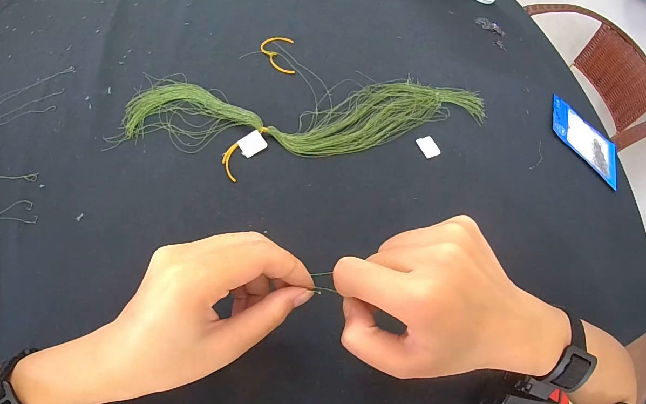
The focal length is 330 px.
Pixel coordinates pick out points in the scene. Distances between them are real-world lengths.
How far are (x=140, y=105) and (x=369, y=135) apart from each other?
0.709ft

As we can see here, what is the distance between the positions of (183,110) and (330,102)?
0.136m

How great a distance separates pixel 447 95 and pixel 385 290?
0.878 feet

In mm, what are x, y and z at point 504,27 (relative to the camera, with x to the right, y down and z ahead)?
(301, -283, 427)

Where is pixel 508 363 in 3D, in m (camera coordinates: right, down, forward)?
(0.102, 0.084, 0.142)

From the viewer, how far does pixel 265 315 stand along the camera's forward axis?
0.506 feet

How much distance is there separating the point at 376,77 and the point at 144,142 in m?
0.236

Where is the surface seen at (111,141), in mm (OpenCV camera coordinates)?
(-188, -56, 251)

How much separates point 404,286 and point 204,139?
0.208 m

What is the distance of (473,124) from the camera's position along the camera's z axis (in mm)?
316

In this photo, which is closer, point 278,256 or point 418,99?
point 278,256

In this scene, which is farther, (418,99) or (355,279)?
(418,99)

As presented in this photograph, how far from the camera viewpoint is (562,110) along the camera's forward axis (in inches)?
13.98

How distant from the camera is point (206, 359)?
140mm

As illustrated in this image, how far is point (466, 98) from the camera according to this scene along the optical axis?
1.090 feet

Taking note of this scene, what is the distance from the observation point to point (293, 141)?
0.896ft

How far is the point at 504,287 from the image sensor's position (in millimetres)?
147

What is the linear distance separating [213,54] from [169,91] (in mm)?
69

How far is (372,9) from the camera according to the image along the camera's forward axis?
0.389m

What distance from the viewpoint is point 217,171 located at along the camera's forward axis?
254 millimetres
